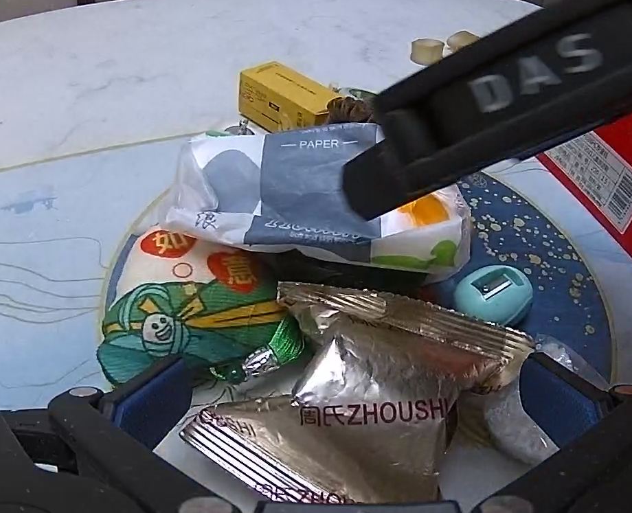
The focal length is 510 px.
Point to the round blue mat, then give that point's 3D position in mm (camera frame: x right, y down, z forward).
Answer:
(562, 259), at (136, 3, 263)

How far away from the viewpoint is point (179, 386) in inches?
5.22

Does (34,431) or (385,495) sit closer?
(34,431)

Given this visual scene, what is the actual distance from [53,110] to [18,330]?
20.0 cm

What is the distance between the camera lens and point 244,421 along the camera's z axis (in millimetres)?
158

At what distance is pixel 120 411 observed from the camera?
0.330ft

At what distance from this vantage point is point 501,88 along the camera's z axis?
0.263ft

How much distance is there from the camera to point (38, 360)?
200 mm

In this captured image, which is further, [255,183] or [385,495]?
[255,183]

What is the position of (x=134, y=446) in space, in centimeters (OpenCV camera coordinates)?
(-3.2, 3.3, 8.1)

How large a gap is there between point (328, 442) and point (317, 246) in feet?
0.22

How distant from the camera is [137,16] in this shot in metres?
0.47

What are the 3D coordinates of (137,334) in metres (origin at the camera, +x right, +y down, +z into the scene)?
(-0.062, 0.027, 0.171)

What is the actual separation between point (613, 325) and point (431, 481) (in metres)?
0.15

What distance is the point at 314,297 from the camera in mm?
183

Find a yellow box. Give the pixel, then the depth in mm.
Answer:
(281, 98), 303 mm

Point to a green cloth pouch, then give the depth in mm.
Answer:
(185, 314), 178 mm

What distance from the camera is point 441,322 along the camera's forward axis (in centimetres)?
18.4

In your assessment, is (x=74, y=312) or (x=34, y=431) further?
(x=74, y=312)

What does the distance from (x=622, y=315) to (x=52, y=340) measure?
28.0 cm
